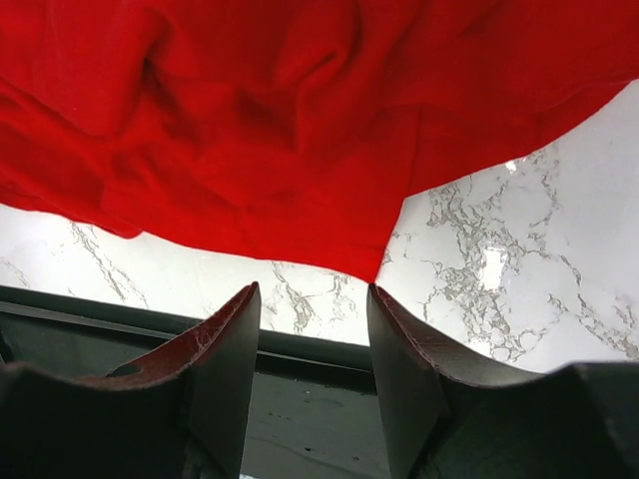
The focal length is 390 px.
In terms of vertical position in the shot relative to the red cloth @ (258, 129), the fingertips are further down.
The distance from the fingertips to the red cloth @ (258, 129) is 7.1 cm.
